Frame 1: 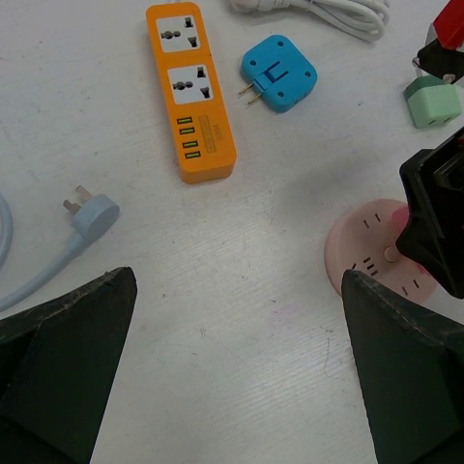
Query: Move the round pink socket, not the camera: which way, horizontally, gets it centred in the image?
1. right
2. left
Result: 2
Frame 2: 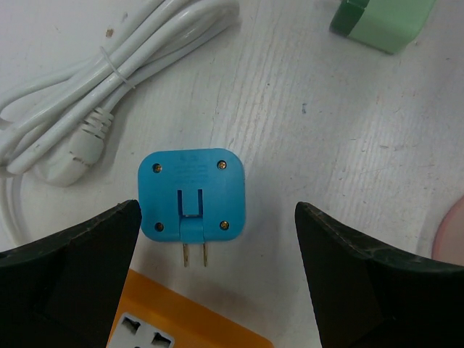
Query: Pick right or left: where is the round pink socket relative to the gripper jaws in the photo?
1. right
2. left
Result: 1
